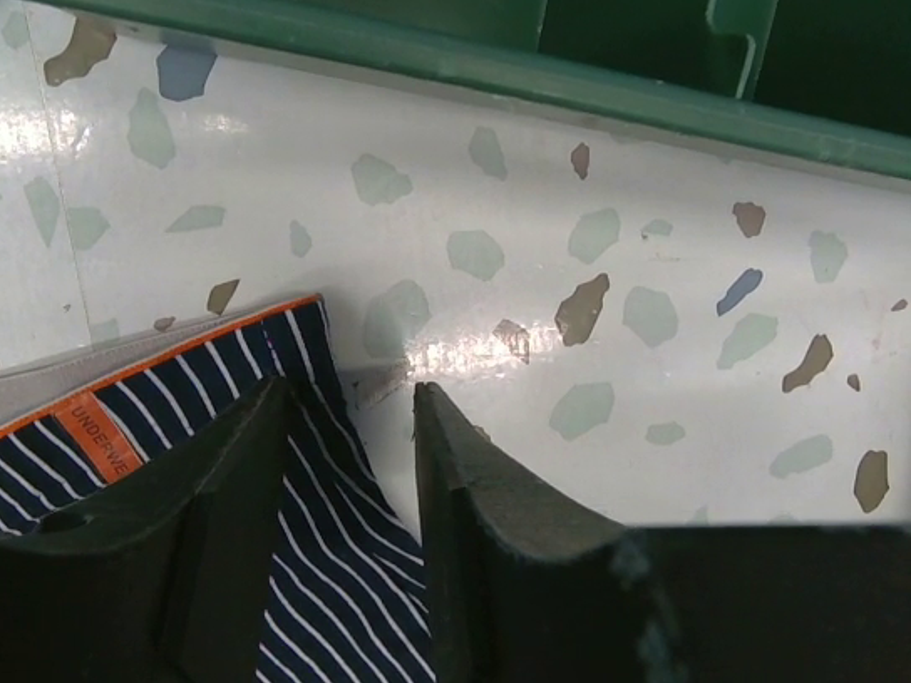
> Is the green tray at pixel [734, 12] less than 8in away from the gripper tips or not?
Yes
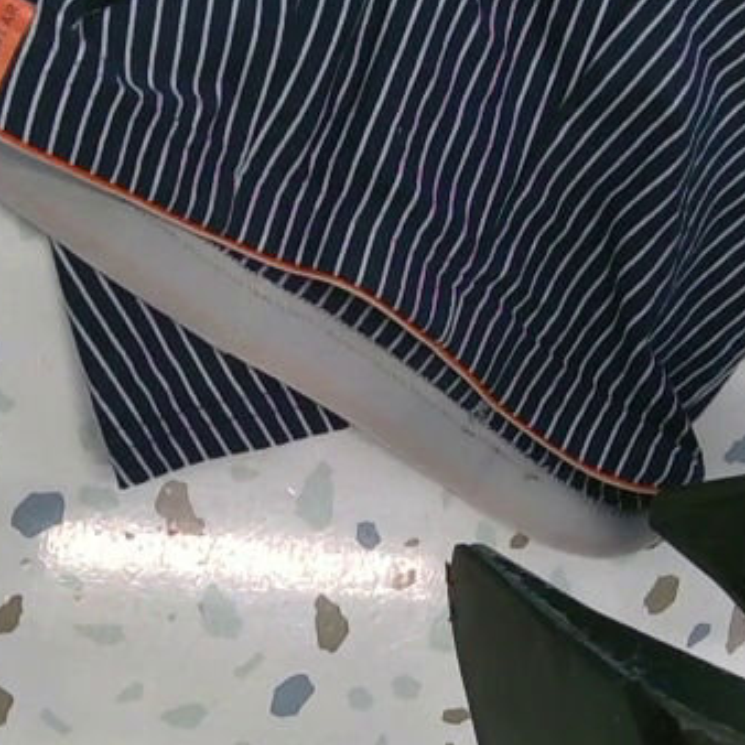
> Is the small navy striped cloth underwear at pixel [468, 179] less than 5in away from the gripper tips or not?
No
